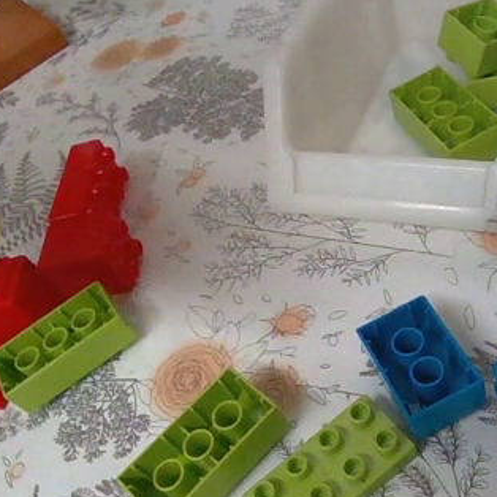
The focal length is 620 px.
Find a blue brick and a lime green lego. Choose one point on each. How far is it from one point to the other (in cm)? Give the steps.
Blue brick: pixel (436, 386), depth ≈ 23.4 cm
Lime green lego: pixel (352, 458), depth ≈ 23.3 cm
Difference across the image ≈ 4.1 cm
Depth difference = 23.4 − 23.3 = 0.1 cm
Total distance = √(difference across the image² + depth difference²) = √(4.1² + 0.1²) = 4.1 cm
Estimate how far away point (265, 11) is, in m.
0.464
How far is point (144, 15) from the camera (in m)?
0.514
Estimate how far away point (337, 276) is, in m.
0.303
